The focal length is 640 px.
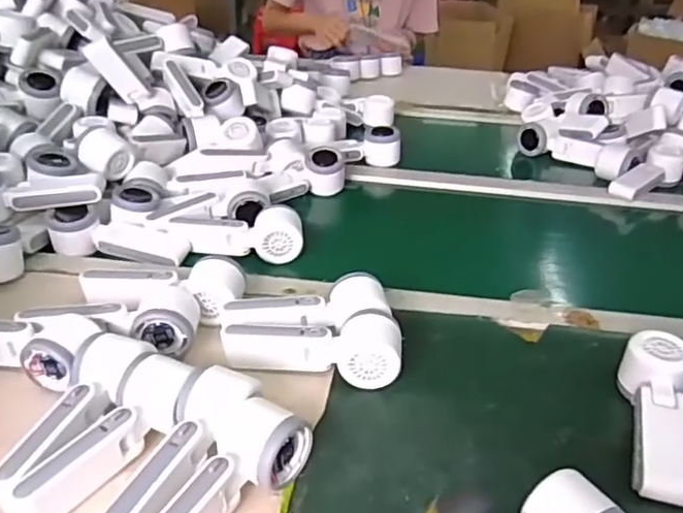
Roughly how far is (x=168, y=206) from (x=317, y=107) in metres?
0.411

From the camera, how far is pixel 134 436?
0.514 meters

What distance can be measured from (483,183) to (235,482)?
0.678 metres

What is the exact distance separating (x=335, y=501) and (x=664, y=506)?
0.256 metres

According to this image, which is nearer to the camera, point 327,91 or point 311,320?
point 311,320

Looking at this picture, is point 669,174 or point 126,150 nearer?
point 126,150

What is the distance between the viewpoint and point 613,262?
1.150 meters

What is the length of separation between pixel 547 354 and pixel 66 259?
0.566m

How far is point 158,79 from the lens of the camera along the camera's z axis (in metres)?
1.037

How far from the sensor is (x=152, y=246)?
2.589 ft

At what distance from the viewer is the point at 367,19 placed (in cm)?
180.4

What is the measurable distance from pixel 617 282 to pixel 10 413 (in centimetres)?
100.4

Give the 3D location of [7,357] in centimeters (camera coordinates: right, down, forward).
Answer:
(-30.9, 9.4, 60.2)

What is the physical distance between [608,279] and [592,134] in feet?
0.907

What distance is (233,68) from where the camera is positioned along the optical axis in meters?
1.077

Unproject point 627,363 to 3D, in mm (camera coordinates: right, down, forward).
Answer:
(266, 100, 584)

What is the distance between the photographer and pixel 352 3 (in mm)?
1779

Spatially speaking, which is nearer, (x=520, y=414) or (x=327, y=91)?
(x=520, y=414)

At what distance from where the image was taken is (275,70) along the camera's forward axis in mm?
1095

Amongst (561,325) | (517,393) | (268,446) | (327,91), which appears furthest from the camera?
(327,91)

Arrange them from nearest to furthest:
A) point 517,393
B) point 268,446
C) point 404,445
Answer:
point 268,446
point 404,445
point 517,393

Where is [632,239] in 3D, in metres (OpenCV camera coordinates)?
(0.517, -0.029, 1.119)

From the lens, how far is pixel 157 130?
0.978m
